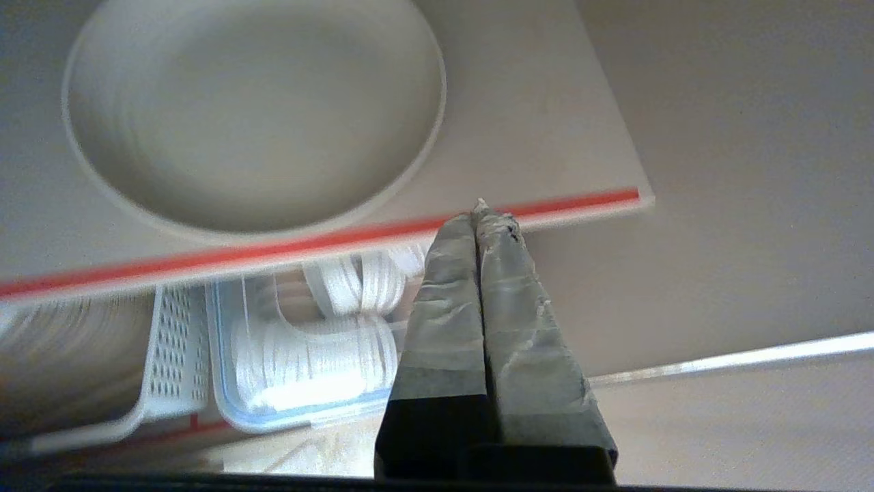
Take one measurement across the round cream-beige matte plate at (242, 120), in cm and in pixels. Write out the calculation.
Physical span ≈ 19.6 cm
Edge pixels: (65, 120), (440, 120)
Span in the image = 440 - 65 = 375 px
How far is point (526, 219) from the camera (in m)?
0.26
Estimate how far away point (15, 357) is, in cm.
32.6
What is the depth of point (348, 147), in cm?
25.5
